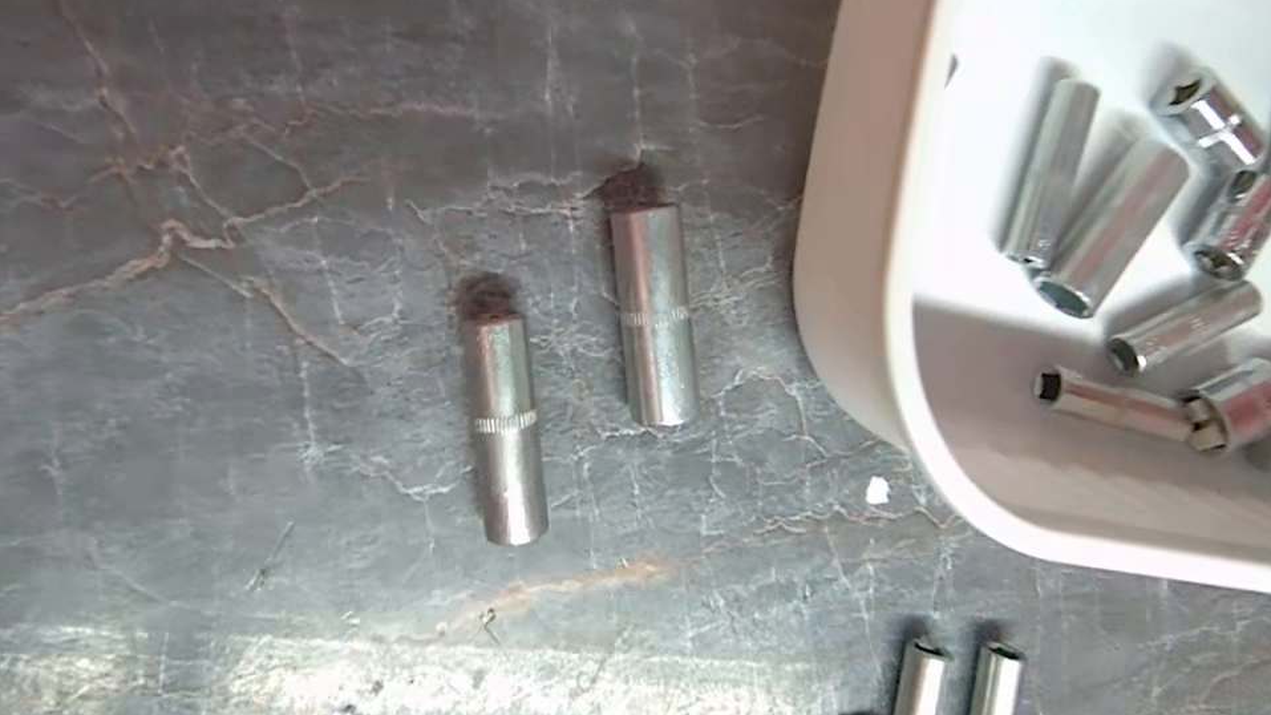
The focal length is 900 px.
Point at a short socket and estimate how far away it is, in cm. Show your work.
Location: (1239, 223)
Edges: (1206, 274), (1269, 176)
Apparent span = √((1269 - 1206)² + (274 - 176)²) = 117 px
Actual span ≈ 3.2 cm
Depth = focal length · actual span / apparent span = 900 · 3.2 / 117 = 24.6 cm
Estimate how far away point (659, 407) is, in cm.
20.7
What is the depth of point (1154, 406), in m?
0.250
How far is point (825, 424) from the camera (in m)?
0.234
